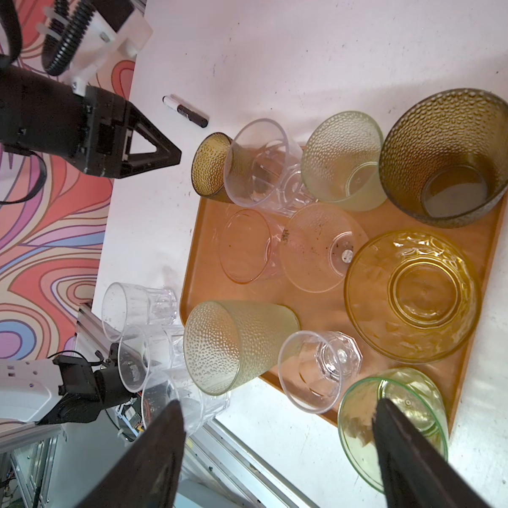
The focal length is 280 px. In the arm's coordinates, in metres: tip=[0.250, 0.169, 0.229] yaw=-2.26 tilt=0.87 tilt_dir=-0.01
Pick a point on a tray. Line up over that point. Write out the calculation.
Tray: at (207, 284)
Where the gripper would land: (408, 343)
Gap right in the image ≈ -0.282 m
Gap up in the image ≈ 0.063 m
Image right, in the arm's axes = (cos(yaw), sin(yaw)) = (cos(-2.26), sin(-2.26)) = (-0.636, -0.772)
Image up, in the arm's axes = (-sin(yaw), cos(yaw)) = (0.772, -0.636)
Move = gap right · image right + gap up · image up = -0.282 · (-0.636, -0.772) + 0.063 · (0.772, -0.636) = (0.228, 0.178) m
Goal = tip + move = (0.250, 0.169) + (0.228, 0.178) = (0.478, 0.347) m
Distance to move = √(0.228² + 0.178²) = 0.289 m
Already lined up (within 0.02 m)? 0.289 ≥ 0.02, so no
